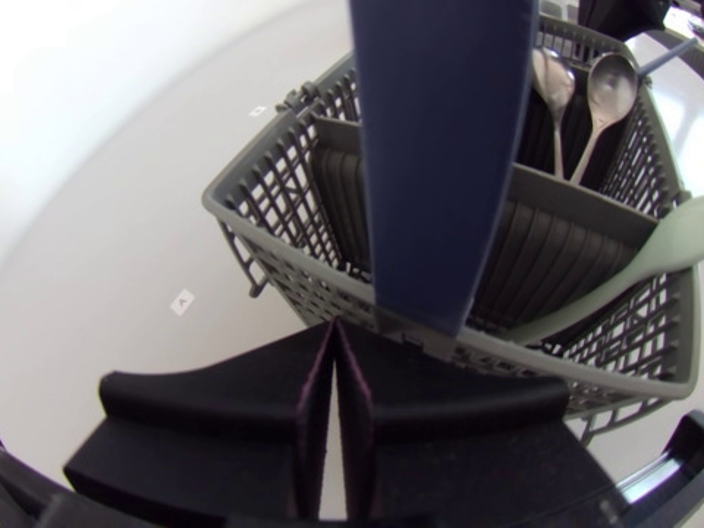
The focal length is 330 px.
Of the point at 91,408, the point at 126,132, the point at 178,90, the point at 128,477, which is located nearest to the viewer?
the point at 128,477

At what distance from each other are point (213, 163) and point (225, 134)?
4.9 centimetres

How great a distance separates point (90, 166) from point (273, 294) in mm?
405

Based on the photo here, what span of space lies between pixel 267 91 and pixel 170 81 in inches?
10.21

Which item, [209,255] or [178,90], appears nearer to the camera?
[209,255]

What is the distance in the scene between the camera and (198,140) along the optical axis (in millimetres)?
329

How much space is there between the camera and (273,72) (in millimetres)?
392

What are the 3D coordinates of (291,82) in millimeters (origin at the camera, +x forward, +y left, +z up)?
(364, 74, 224)

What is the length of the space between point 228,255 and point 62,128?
404mm

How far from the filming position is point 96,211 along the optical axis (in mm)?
300

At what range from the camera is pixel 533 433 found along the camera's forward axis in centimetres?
4.1

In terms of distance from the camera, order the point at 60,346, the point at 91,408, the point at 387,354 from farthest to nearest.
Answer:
the point at 60,346 → the point at 91,408 → the point at 387,354

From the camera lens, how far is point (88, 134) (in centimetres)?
37.1

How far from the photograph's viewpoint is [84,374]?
194 mm

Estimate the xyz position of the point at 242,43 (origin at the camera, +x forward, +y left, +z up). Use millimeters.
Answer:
(500, 202, 413)

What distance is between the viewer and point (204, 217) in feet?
0.852

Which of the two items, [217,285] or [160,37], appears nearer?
[217,285]

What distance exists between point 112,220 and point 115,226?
1.4 centimetres

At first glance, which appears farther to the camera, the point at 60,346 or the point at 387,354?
the point at 60,346

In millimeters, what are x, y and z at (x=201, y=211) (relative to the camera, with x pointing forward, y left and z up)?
(264, 129, 44)

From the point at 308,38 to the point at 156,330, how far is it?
485 mm

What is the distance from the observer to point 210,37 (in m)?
0.478

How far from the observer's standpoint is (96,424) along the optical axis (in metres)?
0.170
